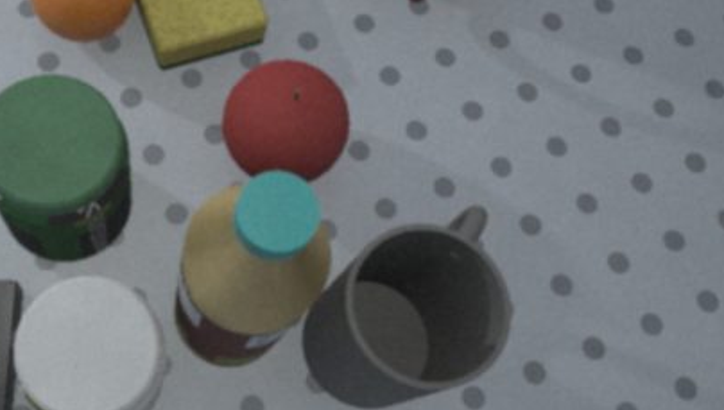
lens-to-bottle at [249, 269] distance:
314 millimetres
the mug at [409, 316] depth value:
493 millimetres
camera depth of pixel [380, 117]:
534 millimetres
